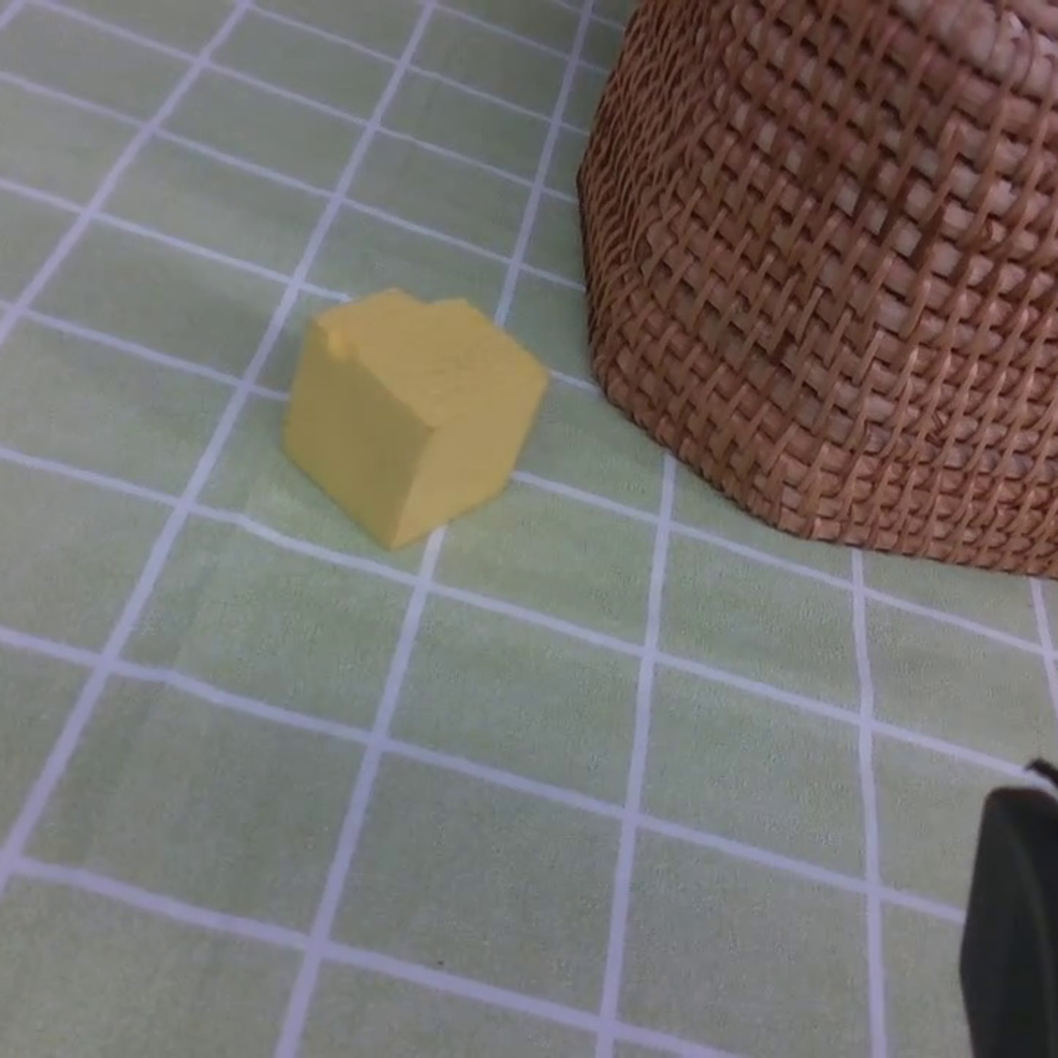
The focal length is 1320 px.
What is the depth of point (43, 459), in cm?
25.6
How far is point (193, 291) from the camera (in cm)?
30.2
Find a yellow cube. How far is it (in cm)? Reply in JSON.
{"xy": [413, 415], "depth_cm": 24.5}
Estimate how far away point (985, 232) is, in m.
0.25
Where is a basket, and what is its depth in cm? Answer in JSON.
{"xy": [1033, 294], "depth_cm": 26.2}
